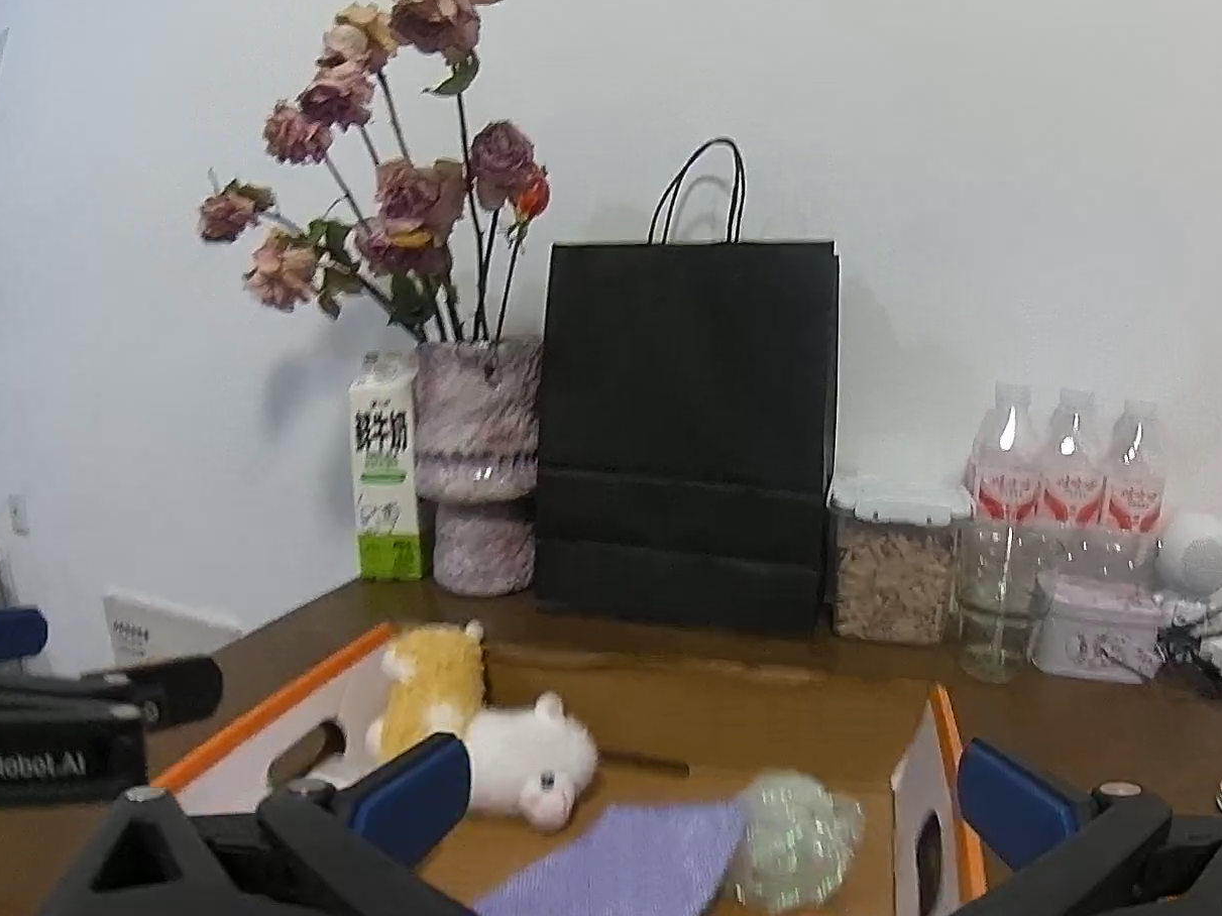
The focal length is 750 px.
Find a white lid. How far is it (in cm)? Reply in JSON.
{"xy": [864, 496], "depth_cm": 60.7}
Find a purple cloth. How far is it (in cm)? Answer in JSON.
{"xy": [645, 870], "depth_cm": 31.6}
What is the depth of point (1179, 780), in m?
0.408
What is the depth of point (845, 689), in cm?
39.7
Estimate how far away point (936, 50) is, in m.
0.563
